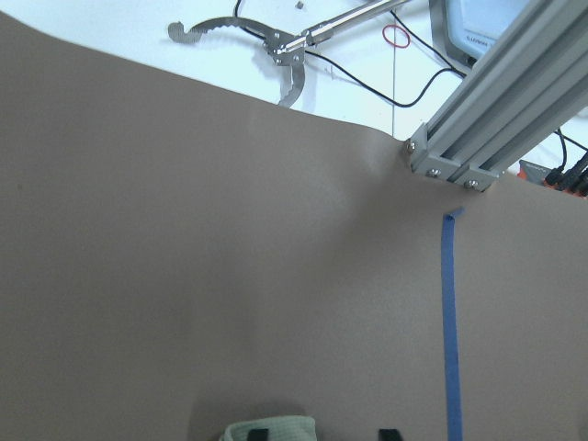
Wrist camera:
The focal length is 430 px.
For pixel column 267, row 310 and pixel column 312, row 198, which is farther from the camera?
pixel column 312, row 198
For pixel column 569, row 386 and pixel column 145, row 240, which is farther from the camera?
pixel column 569, row 386
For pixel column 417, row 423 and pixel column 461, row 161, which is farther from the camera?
pixel column 461, row 161
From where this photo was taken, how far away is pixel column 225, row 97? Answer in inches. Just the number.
12.5
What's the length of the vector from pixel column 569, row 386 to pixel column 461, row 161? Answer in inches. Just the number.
6.8
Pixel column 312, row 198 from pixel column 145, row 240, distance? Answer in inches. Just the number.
4.5
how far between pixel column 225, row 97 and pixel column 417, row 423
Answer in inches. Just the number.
9.9
